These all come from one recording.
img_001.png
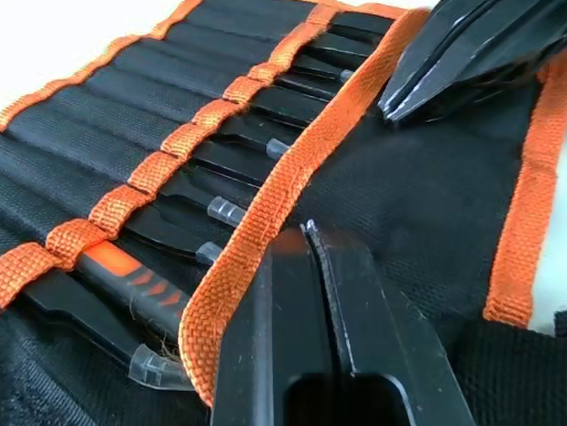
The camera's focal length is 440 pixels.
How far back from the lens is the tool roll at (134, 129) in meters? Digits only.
0.138
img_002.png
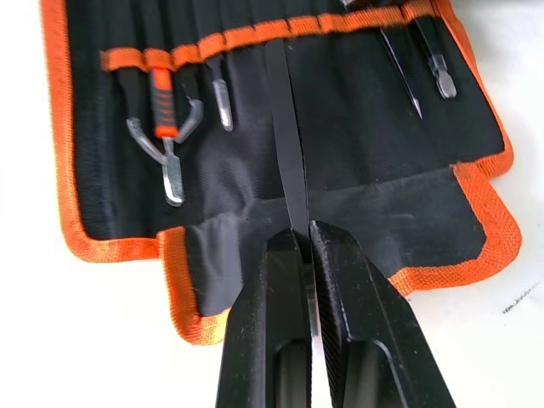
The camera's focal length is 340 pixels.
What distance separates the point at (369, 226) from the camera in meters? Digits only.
0.143
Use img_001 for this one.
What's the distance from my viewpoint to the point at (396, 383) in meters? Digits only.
0.057
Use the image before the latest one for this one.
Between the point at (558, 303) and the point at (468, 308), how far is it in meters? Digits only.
0.023
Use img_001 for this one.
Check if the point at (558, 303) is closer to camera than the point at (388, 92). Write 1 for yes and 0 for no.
1
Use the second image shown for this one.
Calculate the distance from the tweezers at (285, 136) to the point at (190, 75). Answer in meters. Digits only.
0.079
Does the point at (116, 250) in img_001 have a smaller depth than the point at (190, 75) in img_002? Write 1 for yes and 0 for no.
1
